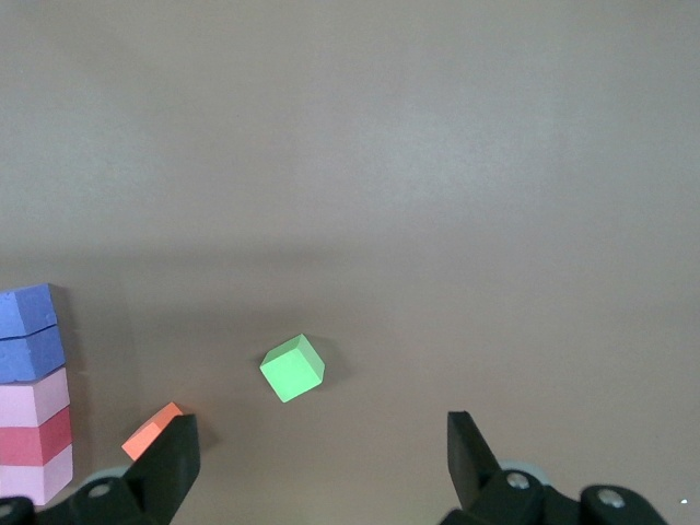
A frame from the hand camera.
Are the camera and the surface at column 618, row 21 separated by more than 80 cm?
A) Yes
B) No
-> B
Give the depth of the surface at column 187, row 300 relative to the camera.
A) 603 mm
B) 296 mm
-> A
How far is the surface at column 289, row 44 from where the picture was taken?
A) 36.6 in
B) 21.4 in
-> B
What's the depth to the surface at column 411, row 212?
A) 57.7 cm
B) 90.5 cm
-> A
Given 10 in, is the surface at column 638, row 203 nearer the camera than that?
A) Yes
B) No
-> B
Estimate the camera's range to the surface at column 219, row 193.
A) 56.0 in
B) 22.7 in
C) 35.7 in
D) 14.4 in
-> B
